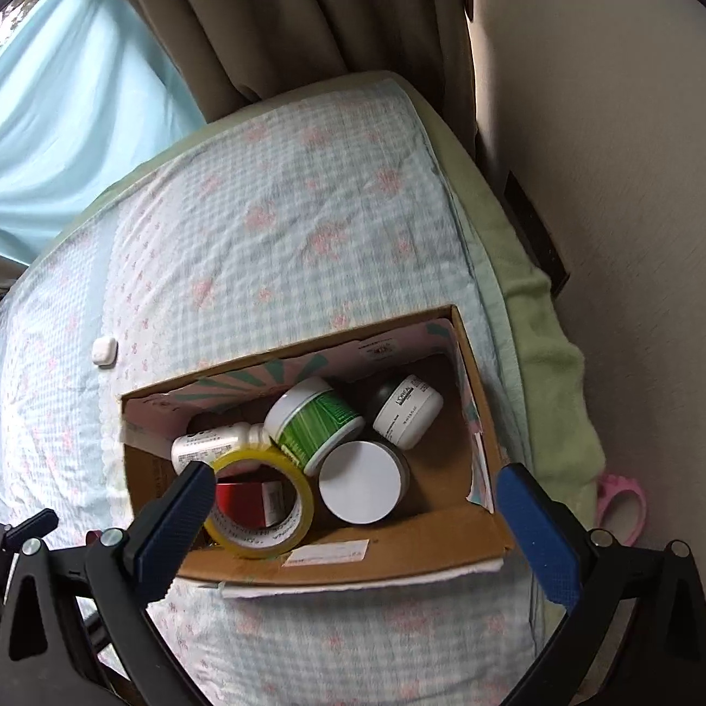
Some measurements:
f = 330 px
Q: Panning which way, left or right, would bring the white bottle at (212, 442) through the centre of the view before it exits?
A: left
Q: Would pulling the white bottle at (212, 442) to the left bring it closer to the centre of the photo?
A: no
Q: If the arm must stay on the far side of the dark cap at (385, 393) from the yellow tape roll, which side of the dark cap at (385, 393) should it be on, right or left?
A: right
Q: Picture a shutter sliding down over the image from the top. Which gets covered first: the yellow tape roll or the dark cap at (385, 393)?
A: the dark cap
